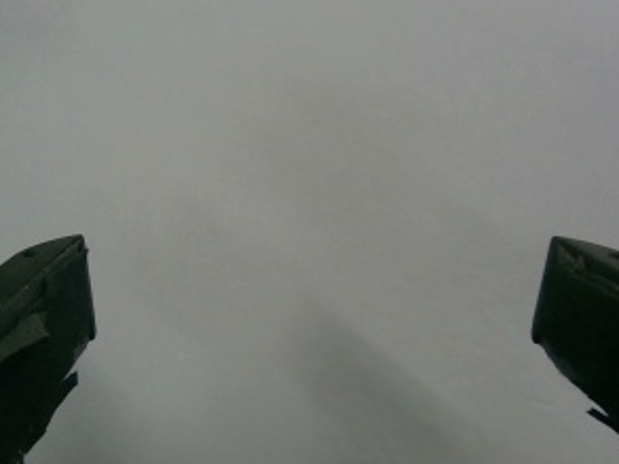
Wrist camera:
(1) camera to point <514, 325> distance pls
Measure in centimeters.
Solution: 16.1 centimeters
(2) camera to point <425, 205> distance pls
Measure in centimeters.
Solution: 18.0 centimeters
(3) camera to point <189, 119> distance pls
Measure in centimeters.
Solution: 19.5 centimeters
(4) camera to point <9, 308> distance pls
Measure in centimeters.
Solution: 6.1 centimeters
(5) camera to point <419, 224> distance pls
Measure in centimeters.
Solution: 17.6 centimeters
